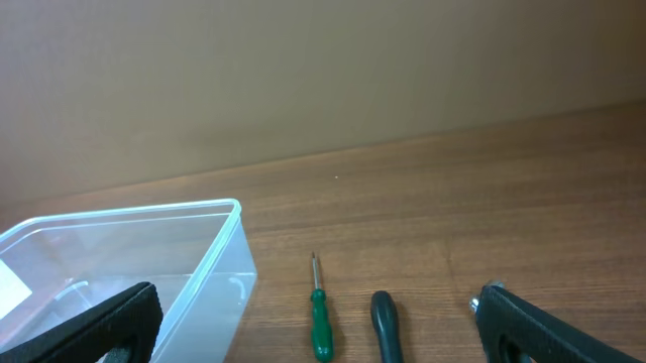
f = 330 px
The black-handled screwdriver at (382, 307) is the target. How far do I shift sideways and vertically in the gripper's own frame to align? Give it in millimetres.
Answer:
53 millimetres to the right / 149 millimetres down
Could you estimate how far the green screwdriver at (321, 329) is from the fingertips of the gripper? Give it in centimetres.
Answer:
~20.9 centimetres
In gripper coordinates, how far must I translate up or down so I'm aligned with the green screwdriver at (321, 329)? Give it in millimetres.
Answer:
163 millimetres down
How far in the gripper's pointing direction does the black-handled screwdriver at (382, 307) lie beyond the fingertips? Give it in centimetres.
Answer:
~14.3 centimetres
